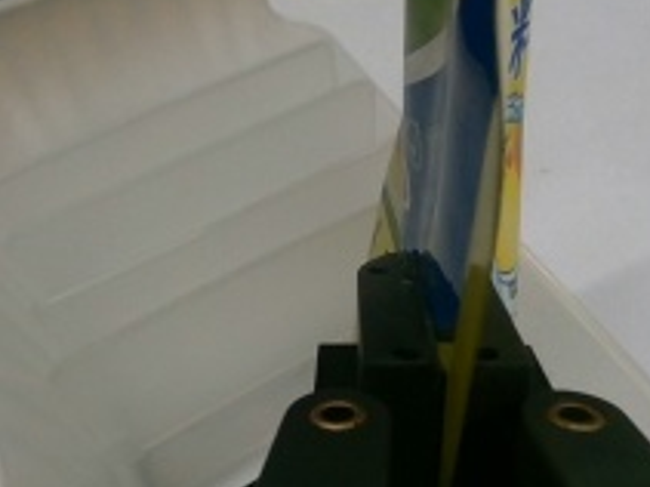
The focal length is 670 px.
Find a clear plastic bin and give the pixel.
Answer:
(115, 192)

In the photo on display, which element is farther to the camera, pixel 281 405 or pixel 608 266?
pixel 608 266

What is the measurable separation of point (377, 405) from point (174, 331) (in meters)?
0.144

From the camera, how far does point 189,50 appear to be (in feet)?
0.808

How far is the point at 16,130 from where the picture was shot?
0.231m

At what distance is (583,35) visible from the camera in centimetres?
32.4

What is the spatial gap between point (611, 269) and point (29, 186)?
20.4cm

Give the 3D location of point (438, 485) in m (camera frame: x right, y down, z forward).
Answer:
(0.014, 0.030, 0.081)

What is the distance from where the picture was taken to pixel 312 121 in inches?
8.82

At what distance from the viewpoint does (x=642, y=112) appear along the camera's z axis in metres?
0.292

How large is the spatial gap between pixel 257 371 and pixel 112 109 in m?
0.107

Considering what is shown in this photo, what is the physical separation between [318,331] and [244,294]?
31 mm

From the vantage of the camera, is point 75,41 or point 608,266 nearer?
point 75,41

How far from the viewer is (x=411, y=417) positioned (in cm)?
7.9

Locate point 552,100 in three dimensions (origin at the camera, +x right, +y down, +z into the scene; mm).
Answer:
(103, -65, 300)

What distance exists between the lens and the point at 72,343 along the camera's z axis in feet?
0.626

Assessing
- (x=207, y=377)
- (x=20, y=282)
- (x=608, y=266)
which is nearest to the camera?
(x=20, y=282)

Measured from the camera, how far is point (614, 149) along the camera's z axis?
281 millimetres
